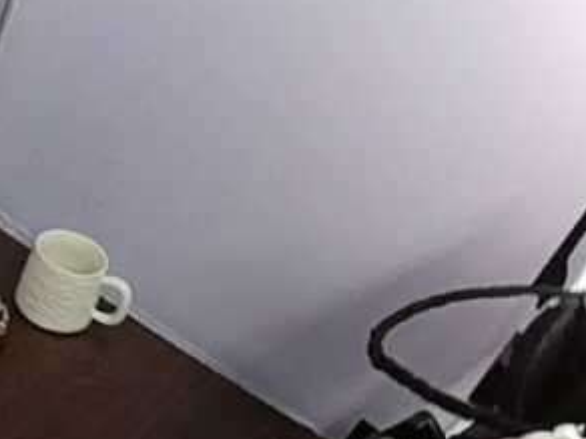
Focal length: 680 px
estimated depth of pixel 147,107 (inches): 33.1
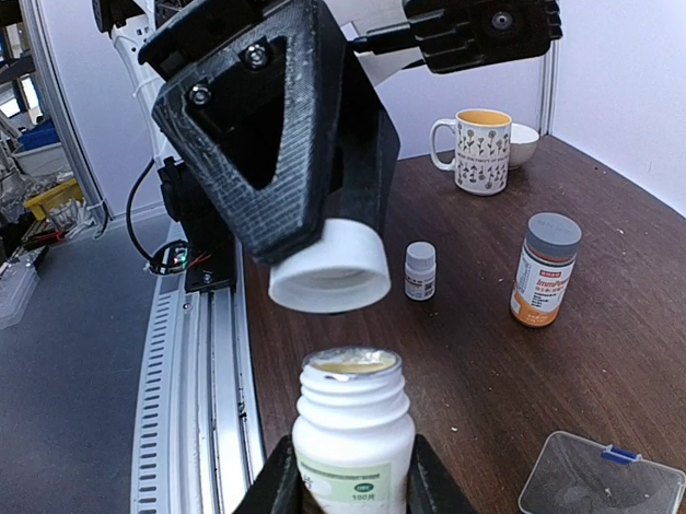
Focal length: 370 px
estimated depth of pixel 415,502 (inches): 2.8
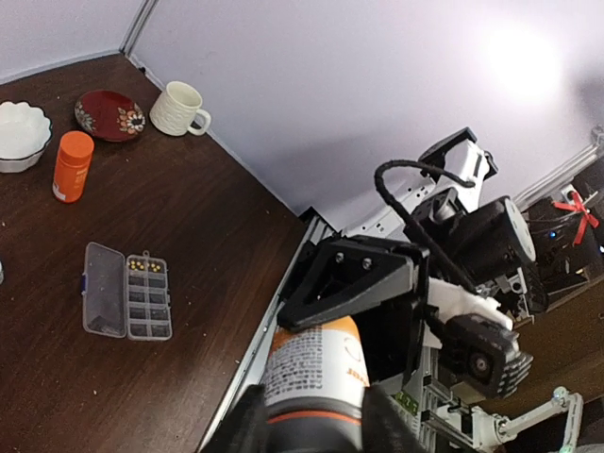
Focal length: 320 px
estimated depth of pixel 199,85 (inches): 28.8
